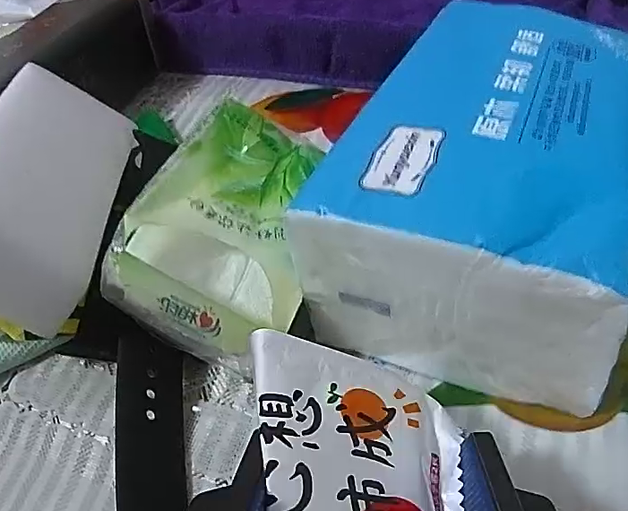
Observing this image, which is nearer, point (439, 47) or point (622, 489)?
point (622, 489)

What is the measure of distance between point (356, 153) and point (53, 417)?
12.8cm

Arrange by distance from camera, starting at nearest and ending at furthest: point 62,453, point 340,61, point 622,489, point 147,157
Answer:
point 622,489, point 62,453, point 147,157, point 340,61

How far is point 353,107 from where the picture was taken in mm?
269

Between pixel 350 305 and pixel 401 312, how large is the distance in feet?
0.05

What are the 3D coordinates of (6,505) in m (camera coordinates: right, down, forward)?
(-0.101, 0.076, 0.143)

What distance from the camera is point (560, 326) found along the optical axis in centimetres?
12.0

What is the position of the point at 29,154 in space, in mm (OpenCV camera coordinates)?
(-83, -31, 144)

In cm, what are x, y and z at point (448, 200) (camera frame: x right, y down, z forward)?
(3.1, -1.3, 12.7)

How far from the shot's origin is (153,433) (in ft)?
0.47

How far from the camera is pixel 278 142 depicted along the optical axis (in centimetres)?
18.2

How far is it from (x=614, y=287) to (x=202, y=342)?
104 millimetres

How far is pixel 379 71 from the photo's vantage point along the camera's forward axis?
0.894 ft

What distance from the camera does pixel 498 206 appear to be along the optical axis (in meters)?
0.12

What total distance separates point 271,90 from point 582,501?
0.25m

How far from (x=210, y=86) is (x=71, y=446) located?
217 mm

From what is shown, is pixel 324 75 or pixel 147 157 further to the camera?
pixel 324 75

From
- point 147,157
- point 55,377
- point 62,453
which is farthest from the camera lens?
point 147,157

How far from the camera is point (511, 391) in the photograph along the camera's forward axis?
0.481ft

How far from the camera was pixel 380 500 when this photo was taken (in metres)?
0.10

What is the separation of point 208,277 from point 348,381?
5.0cm

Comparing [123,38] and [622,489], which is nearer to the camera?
[622,489]

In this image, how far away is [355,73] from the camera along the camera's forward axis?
279 millimetres
